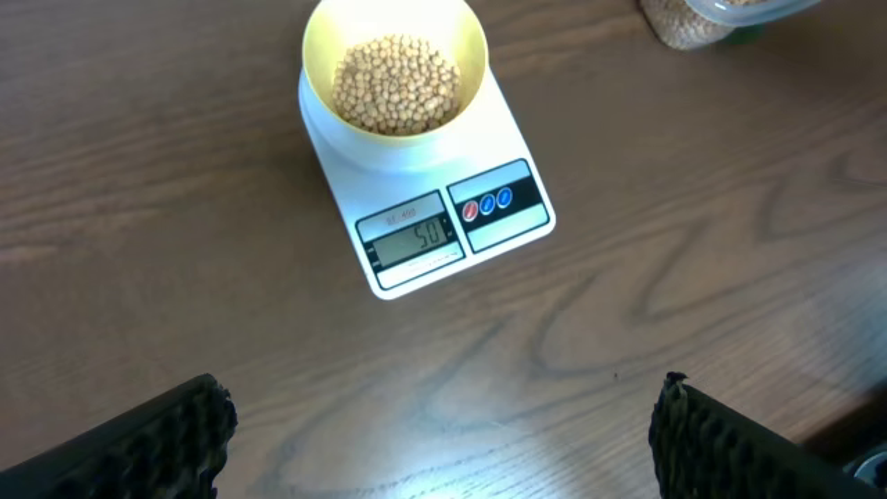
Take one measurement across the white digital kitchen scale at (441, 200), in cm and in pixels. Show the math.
Physical size: about 15.0 cm
Opposite edges: (332, 192), (513, 118)
Size in the image = sqrt((513 - 332)^2 + (192 - 118)^2) = 196 px
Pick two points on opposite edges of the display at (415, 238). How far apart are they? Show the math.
Physical size: about 5.2 cm
Opposite edges: (377, 254), (443, 228)
Size in the image = sqrt((443 - 377)^2 + (254 - 228)^2) = 71 px
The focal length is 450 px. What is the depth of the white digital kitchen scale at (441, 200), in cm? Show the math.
Distance from the camera = focal length * physical size / size in the image = 450 * 15.0 / 196 = 34.4 cm
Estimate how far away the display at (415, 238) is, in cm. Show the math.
Distance from the camera = focal length * physical size / size in the image = 450 * 5.2 / 71 = 33.0 cm
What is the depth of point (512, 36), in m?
0.392
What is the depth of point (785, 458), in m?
0.065
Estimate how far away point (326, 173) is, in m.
0.325
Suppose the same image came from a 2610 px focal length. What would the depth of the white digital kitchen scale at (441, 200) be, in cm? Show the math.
Distance from the camera = focal length * physical size / size in the image = 2610 * 15.0 / 196 = 199.7 cm
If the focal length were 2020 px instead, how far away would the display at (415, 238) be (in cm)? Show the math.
Distance from the camera = focal length * physical size / size in the image = 2020 * 5.2 / 71 = 147.9 cm
